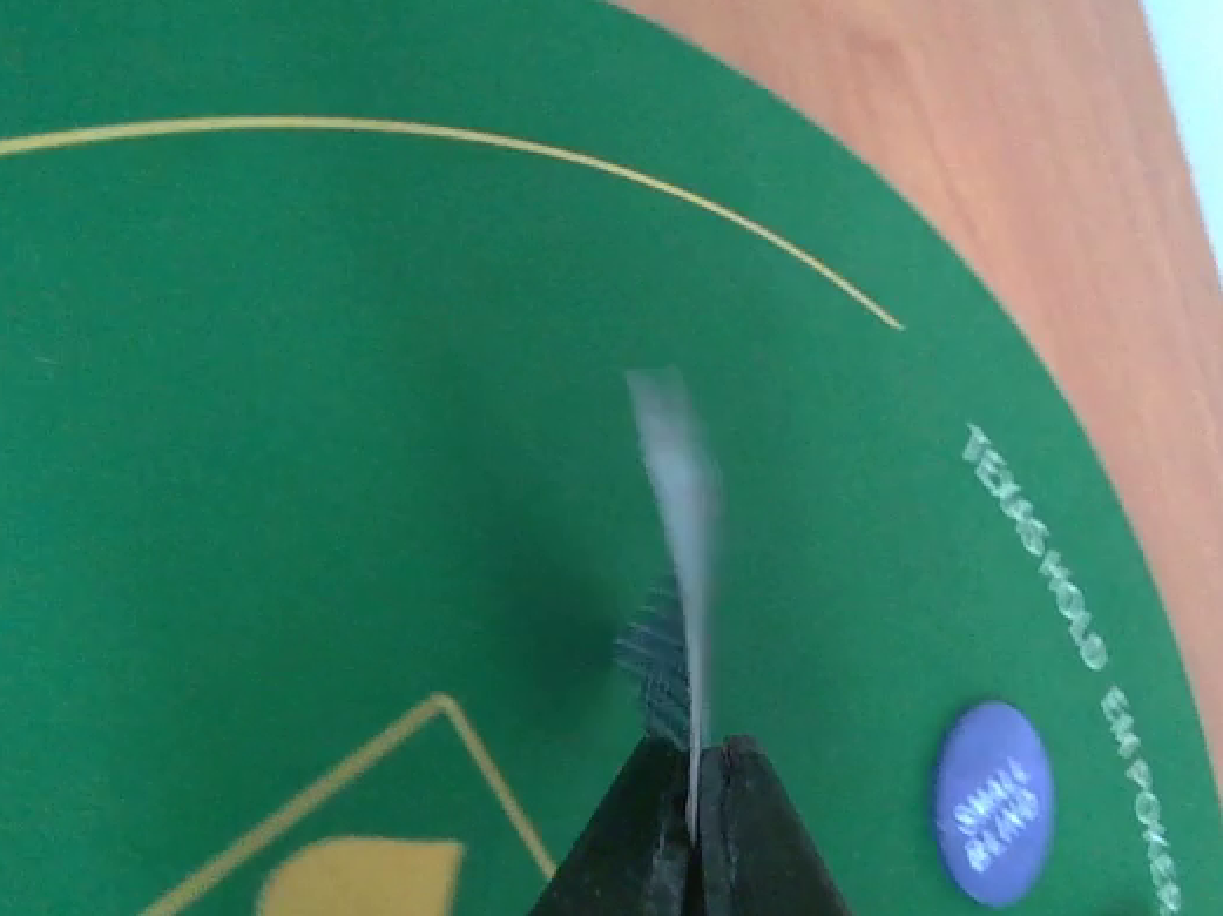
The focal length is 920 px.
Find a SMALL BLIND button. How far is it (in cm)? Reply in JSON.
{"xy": [991, 799], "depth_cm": 22.2}
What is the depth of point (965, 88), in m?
0.28
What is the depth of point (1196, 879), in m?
0.29
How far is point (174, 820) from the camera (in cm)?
11.9
